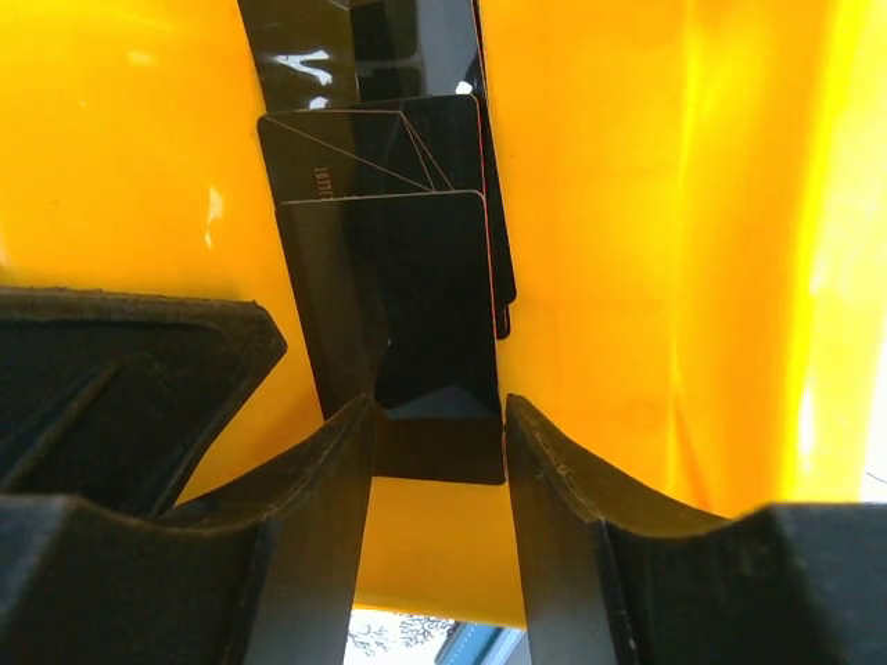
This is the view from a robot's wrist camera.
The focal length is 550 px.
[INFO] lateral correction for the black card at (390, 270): left 1.1 cm
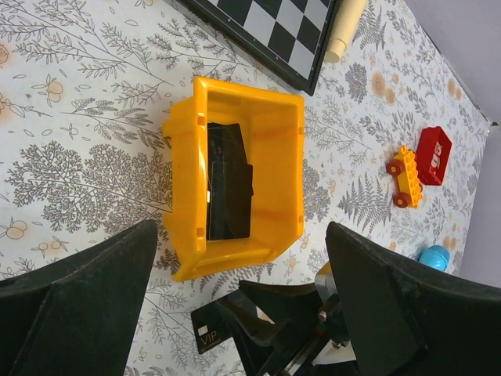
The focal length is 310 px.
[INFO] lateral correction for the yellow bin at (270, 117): right 2.9 cm
